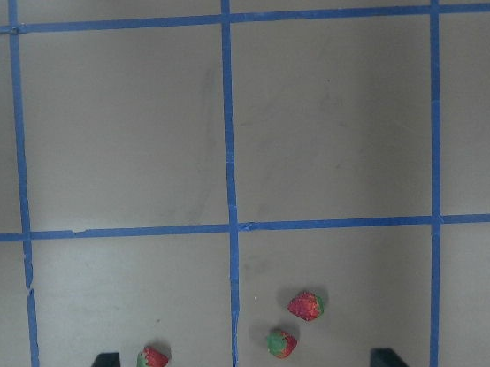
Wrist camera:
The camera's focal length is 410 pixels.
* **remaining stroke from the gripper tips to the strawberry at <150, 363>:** 29.4 cm
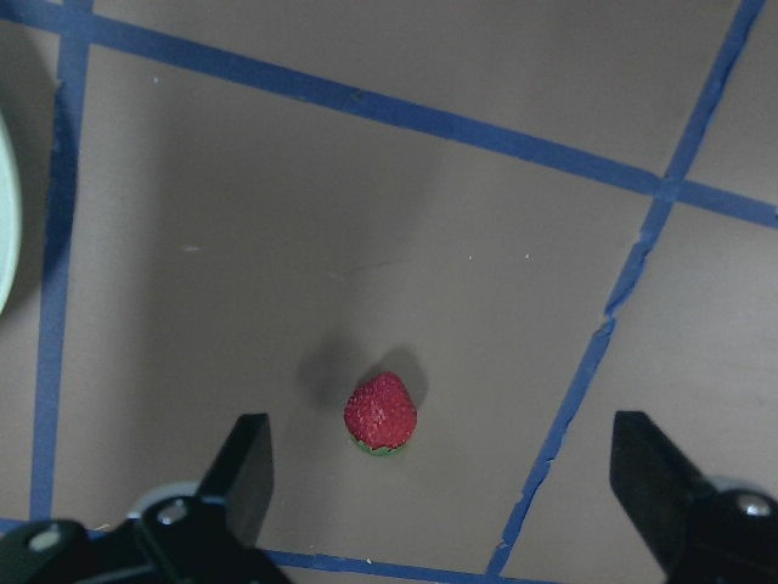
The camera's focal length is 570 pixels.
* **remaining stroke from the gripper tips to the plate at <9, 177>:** 4.4 cm
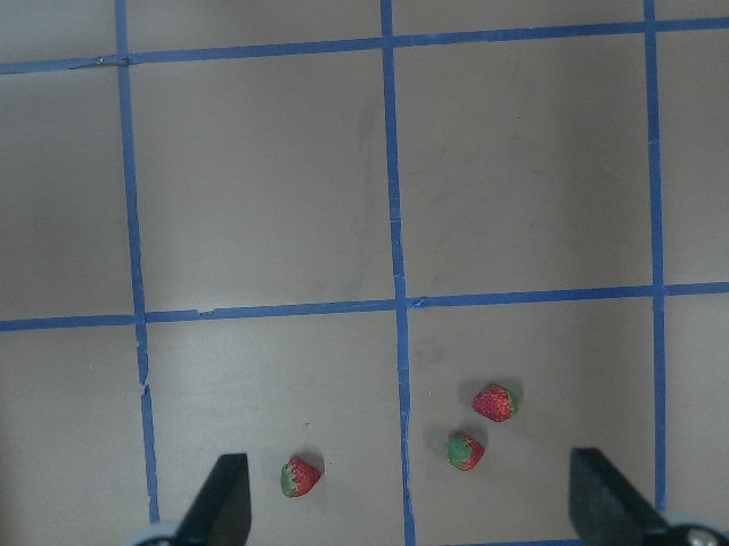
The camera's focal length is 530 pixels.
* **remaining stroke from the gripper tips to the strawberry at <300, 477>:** 30.0 cm
